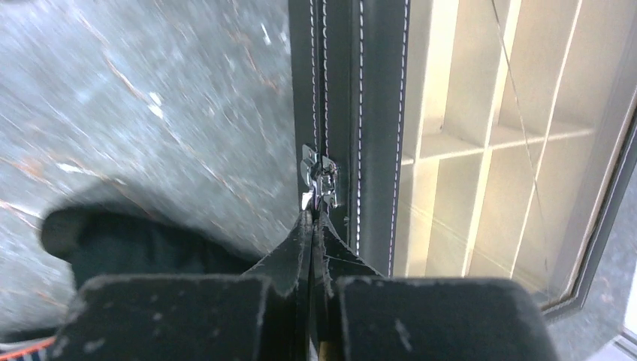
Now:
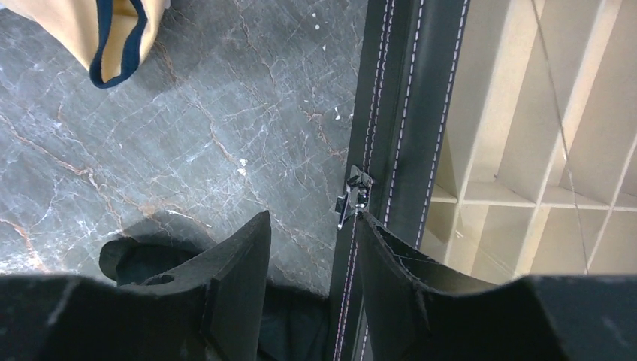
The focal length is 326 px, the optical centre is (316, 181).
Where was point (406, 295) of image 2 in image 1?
on the gripper
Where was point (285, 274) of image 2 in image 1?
[223, 230]
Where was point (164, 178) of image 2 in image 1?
[48, 124]
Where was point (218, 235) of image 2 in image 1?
[135, 192]
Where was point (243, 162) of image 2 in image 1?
[154, 97]
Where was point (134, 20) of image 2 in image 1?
out of view
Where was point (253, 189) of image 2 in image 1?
[173, 132]
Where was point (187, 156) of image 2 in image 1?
[76, 93]
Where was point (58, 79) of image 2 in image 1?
out of view
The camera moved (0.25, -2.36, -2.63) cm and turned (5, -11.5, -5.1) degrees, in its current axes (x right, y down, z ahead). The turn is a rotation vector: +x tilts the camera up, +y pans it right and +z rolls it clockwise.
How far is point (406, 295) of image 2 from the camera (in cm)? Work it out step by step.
Same point in image 1: it moves with the camera, so can't triangulate
Depth by eye ≈ 6.5 cm
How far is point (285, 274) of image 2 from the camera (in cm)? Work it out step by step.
Same point in image 1: (223, 230)
Lens distortion: small
Corrected for the turn = (223, 230) rotated by (-5, 11.5, 5.1) degrees = (285, 252)
Disparity in y = 252 - 274 = -22 px
Pixels from centre = 252 - 181 = 71 px
Depth = (focal length · move down - pixels from centre · move ahead) / disparity = (326 · (-2.36) - 71 · (-2.63)) / (-22) = (-769.36 - (-186.73)) / (-22) = -582.63 / (-22) = 26.5 cm
